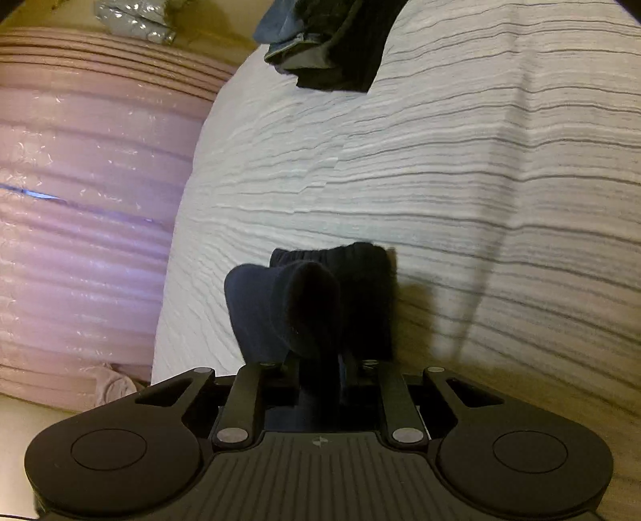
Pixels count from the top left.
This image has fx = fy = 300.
- What is the depth value of the spot at (285, 478)? Tell me briefly.
- Depth: 4.8 centimeters.
- quick check: the spot at (197, 447) or the spot at (369, 381) closer to cam? Tell me briefly.
- The spot at (197, 447) is closer to the camera.
- Camera distance of the spot at (434, 451)? Tell me briefly.
- The camera is 5.4 centimeters from the spot at (434, 451).
